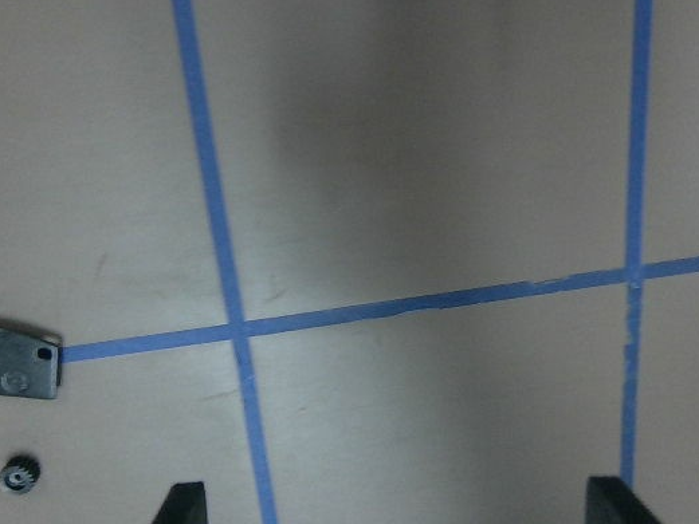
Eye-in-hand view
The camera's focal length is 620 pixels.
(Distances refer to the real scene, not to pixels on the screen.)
The estimated distance from point (x=471, y=40) to point (x=609, y=34) is 3 inches.
Point (x=625, y=91) is at a depth of 14 inches.
The camera is separated from point (x=55, y=197) by 13 inches.
The estimated depth of point (x=609, y=34) from the camera is 13 inches.
Point (x=348, y=304) has a depth from the camera of 15 inches.
From the lens, point (x=690, y=307) is about 15 inches away.
Point (x=411, y=237) appears at a camera distance of 14 inches.
